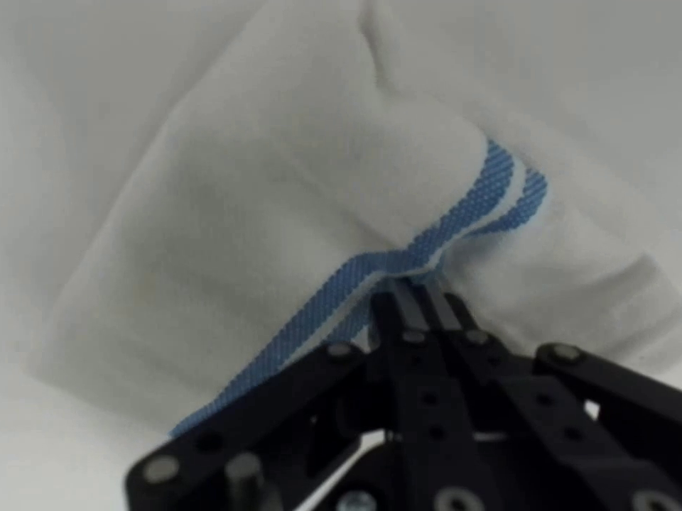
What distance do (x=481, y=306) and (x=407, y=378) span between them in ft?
0.232

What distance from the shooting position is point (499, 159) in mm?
150

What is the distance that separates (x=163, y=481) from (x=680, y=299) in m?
0.175

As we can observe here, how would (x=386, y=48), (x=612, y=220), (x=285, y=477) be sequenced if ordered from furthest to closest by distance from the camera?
1. (x=612, y=220)
2. (x=386, y=48)
3. (x=285, y=477)

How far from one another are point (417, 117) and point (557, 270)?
0.210 feet

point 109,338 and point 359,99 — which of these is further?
point 109,338

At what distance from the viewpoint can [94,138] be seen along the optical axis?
14.6cm

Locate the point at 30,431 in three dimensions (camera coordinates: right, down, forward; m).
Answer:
(-0.125, 0.071, 0.204)

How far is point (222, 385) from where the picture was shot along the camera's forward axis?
18.3 centimetres

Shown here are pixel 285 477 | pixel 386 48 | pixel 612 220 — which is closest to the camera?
pixel 285 477

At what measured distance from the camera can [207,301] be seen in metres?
0.169

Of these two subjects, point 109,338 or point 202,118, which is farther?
point 109,338

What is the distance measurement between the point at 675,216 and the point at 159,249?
0.167 m

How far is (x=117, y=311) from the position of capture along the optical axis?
0.170 meters

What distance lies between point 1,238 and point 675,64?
8.11 inches

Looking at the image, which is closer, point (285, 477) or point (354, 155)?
point (285, 477)

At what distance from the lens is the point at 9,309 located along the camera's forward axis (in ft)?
0.568

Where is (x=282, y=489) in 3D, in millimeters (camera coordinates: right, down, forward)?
(-11, 43, 94)

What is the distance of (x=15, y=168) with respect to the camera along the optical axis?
0.486 ft

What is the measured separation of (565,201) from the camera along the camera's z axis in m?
0.160

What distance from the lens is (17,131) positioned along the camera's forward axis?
0.143 m

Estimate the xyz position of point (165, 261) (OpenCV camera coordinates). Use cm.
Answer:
(-5.6, 0.2, 16.3)

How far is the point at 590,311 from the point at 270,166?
111 mm
